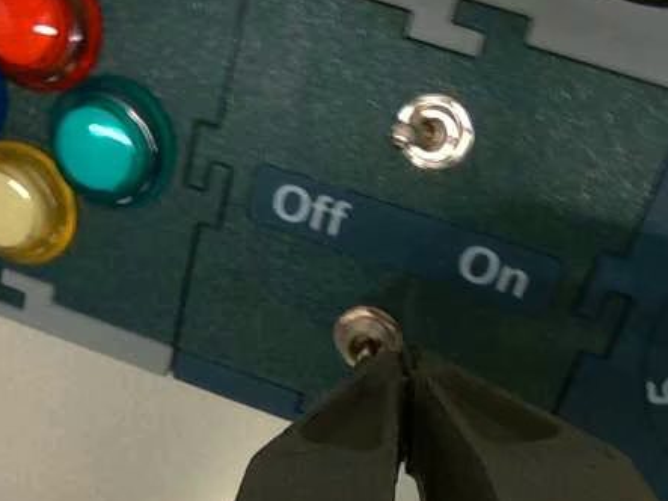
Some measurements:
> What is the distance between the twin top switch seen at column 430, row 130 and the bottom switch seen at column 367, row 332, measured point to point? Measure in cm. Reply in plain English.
Approximately 5.2 centimetres.
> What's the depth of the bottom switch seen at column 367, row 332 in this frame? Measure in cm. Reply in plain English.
The camera is 16.1 centimetres from the bottom switch seen at column 367, row 332.
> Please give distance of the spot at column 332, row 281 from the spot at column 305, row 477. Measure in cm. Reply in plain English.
roughly 8.6 centimetres
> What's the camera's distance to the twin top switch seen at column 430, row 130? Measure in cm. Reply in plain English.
Roughly 14.5 centimetres.
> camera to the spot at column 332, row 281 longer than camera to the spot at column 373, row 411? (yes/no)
Yes
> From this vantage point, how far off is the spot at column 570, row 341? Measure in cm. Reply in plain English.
Somewhere near 15.2 centimetres.
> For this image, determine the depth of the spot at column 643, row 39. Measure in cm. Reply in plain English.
Looks like 13.0 centimetres.
